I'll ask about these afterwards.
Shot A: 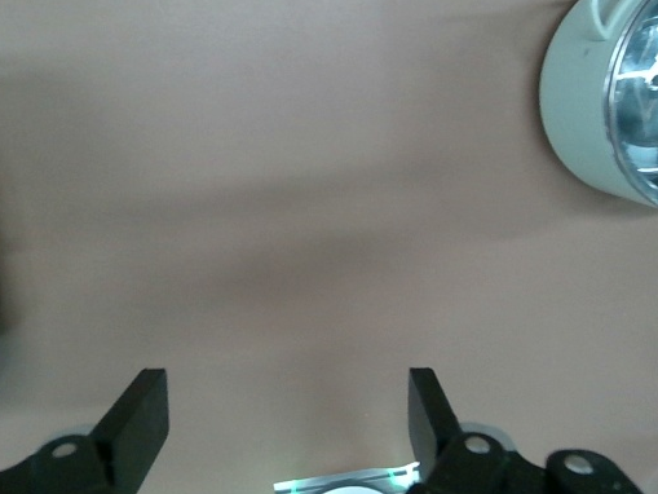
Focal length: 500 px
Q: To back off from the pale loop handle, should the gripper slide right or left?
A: left
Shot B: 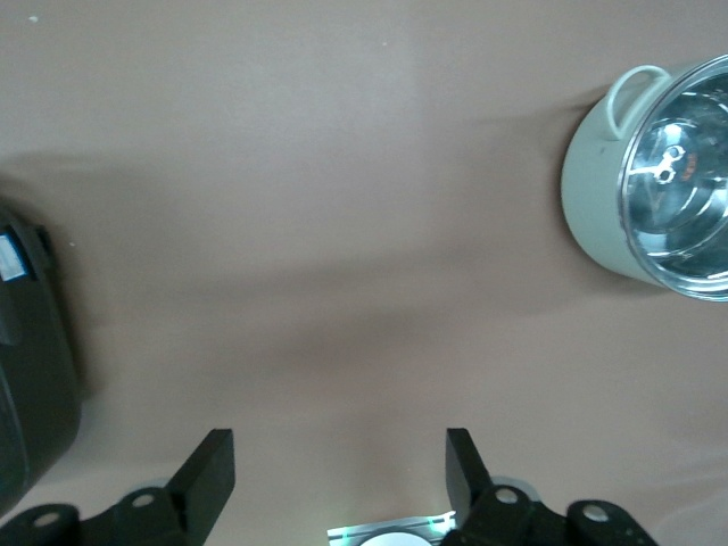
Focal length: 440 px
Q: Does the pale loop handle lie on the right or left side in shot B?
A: right
